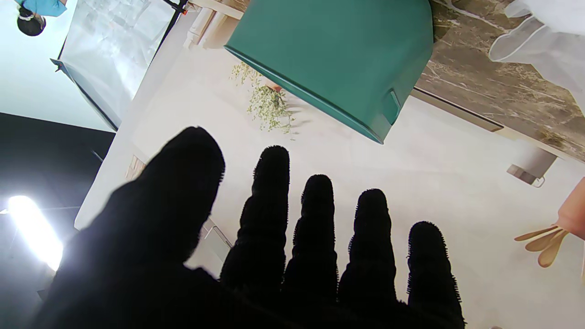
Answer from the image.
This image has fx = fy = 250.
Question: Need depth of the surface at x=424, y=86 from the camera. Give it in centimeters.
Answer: The z-distance from the camera to the surface at x=424, y=86 is 47.6 centimeters.

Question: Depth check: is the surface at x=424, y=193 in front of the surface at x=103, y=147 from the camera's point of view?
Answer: Yes.

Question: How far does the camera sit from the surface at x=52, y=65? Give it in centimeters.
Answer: The estimated depth of the surface at x=52, y=65 from the camera is 201.8 centimeters.

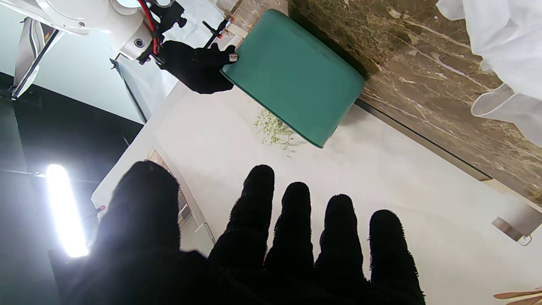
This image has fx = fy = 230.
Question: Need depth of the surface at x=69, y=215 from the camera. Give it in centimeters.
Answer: The z-distance from the camera to the surface at x=69, y=215 is 209.8 centimeters.

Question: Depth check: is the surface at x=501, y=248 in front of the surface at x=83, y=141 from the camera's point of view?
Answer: Yes.

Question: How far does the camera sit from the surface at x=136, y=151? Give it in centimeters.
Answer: The estimated depth of the surface at x=136, y=151 from the camera is 122.6 centimeters.

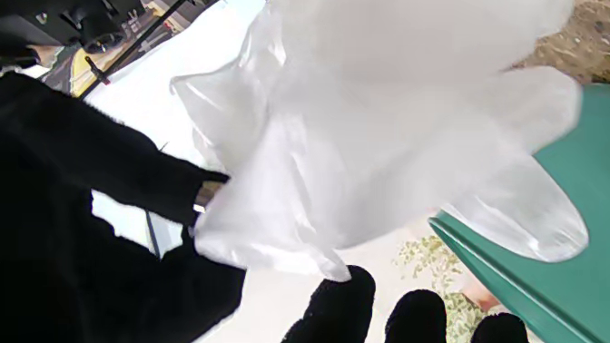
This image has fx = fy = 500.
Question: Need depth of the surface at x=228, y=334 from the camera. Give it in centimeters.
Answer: The z-distance from the camera to the surface at x=228, y=334 is 102.6 centimeters.

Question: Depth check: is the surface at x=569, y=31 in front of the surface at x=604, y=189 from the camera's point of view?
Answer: No.

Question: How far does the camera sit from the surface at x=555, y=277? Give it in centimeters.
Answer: The estimated depth of the surface at x=555, y=277 from the camera is 23.6 centimeters.

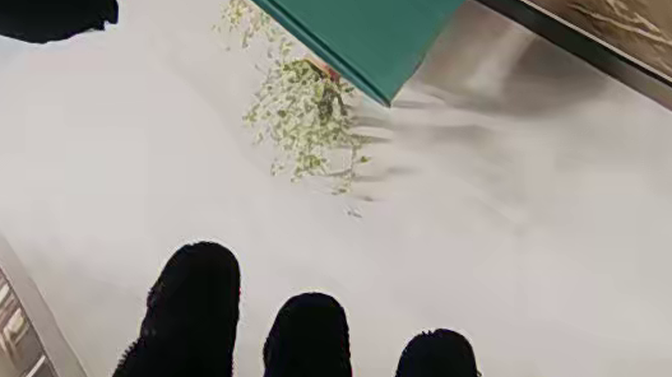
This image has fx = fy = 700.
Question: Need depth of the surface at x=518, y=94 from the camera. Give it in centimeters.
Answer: The z-distance from the camera to the surface at x=518, y=94 is 69.6 centimeters.

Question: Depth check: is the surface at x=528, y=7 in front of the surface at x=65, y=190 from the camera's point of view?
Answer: Yes.

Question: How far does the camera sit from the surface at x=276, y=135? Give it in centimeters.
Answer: The estimated depth of the surface at x=276, y=135 from the camera is 81.3 centimeters.

